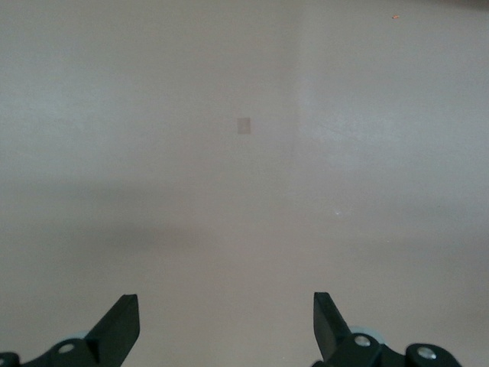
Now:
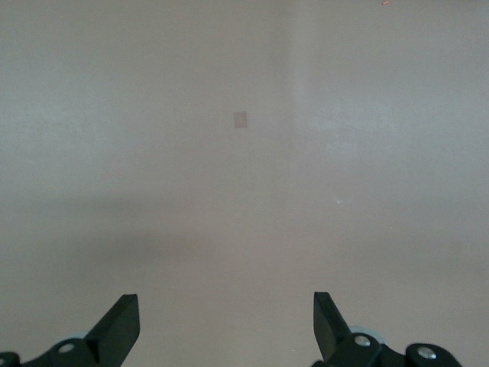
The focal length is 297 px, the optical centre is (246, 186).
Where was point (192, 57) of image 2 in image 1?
[199, 60]
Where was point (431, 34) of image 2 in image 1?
[439, 51]
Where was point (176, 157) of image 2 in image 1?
[178, 159]
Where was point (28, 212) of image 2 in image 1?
[26, 206]
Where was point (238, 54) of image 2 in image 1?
[245, 60]
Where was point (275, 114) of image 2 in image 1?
[279, 122]
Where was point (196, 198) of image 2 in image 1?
[196, 201]
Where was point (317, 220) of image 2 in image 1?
[315, 230]
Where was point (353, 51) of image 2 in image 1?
[360, 63]
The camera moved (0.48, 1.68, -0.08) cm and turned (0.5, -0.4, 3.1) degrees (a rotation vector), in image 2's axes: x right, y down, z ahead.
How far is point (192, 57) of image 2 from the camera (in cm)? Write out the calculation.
Match in image 1: (199, 60)
Lens distortion: small
Corrected for the turn = (199, 60) rotated by (-0.5, 0.4, -3.1) degrees = (195, 66)
Shift in y = 66 - 57 = 9 px, too small to triangulate
Depth ~ 52.3 cm
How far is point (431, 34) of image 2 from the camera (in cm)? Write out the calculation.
Match in image 1: (439, 51)
Lens distortion: small
Corrected for the turn = (439, 51) rotated by (-0.5, 0.4, -3.1) degrees = (434, 43)
Shift in y = 43 - 34 = 9 px, too small to triangulate
Depth ~ 53.6 cm
